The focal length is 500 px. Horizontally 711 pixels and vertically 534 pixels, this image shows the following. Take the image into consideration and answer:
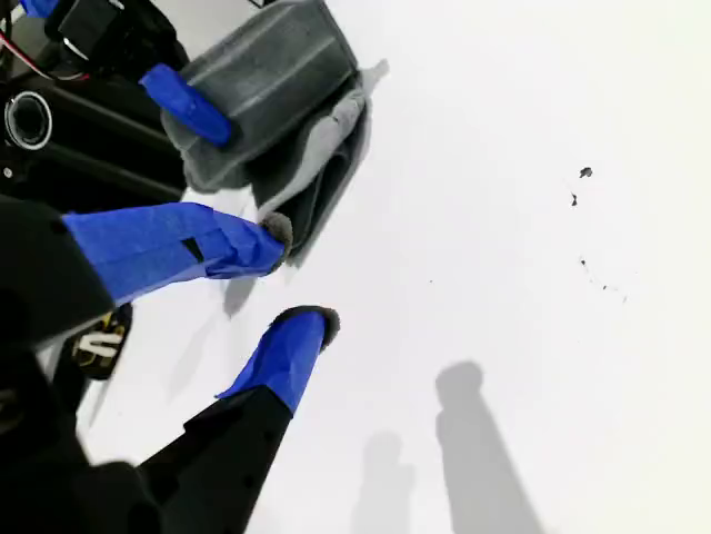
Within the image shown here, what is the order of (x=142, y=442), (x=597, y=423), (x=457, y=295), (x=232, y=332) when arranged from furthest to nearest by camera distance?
(x=142, y=442)
(x=232, y=332)
(x=457, y=295)
(x=597, y=423)

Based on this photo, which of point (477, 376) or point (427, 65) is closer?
point (477, 376)

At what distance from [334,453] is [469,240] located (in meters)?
0.105

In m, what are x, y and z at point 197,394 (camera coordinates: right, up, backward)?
(-0.124, -0.097, -0.384)

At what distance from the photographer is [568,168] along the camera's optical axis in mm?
163

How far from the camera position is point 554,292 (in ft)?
0.493

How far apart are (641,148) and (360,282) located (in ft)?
0.439

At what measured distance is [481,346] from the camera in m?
0.166

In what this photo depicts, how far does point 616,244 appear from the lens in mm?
140

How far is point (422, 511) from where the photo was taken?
0.163 metres

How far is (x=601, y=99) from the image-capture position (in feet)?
0.529

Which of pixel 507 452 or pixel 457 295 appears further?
pixel 457 295

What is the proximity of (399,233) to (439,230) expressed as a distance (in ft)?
0.091

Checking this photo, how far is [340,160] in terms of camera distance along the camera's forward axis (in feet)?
0.954

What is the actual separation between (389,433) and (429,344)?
0.037 m

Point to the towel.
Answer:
(279, 67)

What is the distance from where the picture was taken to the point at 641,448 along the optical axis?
117mm

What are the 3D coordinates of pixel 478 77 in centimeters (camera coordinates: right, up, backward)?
(5.2, 8.3, -22.1)
